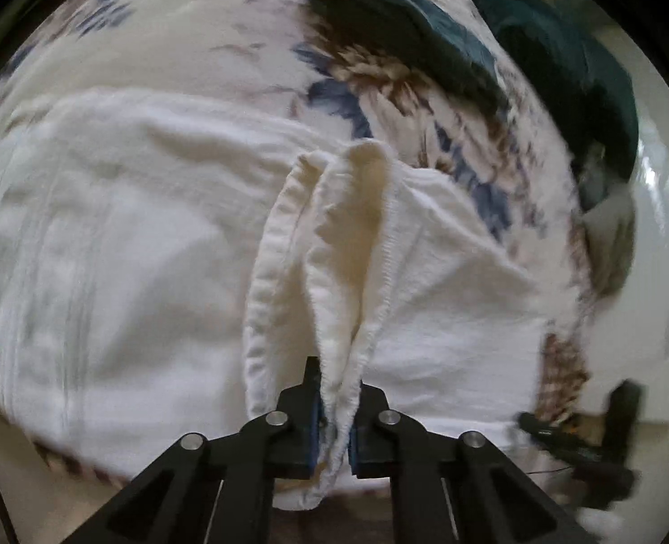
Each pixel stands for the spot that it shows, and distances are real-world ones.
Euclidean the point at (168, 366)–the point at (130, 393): 3.4 cm
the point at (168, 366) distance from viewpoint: 13.5 cm
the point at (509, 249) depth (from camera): 30.8 cm
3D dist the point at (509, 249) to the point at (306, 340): 30.7 cm
